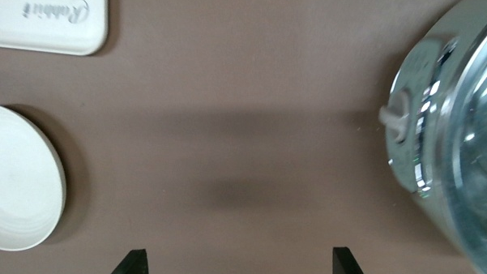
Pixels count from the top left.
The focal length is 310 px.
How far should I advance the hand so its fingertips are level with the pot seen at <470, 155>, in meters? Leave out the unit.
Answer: 0.023
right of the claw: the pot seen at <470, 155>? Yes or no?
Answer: Yes.
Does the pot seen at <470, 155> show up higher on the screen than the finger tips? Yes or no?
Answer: Yes.
